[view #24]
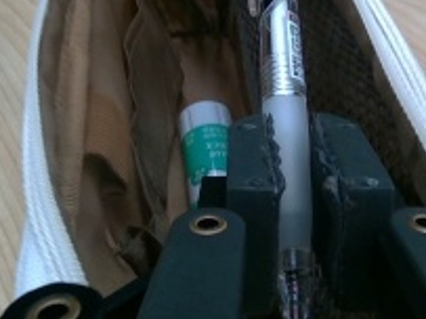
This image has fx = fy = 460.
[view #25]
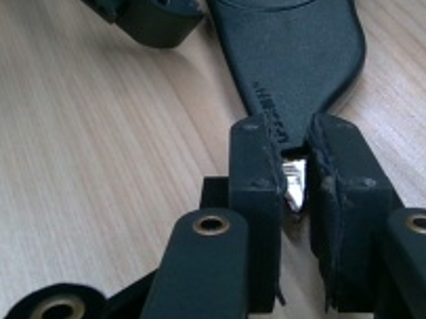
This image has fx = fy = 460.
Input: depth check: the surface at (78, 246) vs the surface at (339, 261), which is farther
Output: I'd go with the surface at (78, 246).
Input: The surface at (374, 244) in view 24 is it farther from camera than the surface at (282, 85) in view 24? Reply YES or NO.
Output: NO
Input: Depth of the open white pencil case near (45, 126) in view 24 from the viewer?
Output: Estimated at 102 mm.
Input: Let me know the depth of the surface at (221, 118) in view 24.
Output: That's 205 mm.
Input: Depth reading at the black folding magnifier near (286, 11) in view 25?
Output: Maybe 105 mm.
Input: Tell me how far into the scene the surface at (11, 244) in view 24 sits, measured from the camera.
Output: The surface at (11, 244) in view 24 sits about 208 mm away.
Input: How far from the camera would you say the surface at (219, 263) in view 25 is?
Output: Close to 62 mm.
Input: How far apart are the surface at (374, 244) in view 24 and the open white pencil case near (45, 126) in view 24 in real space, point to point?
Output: 72 mm
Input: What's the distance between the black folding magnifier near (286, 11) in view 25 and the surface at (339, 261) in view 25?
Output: My estimate is 60 mm.
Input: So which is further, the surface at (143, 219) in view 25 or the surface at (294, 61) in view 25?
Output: The surface at (143, 219) in view 25.
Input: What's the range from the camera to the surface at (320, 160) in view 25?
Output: I'd say 79 mm.
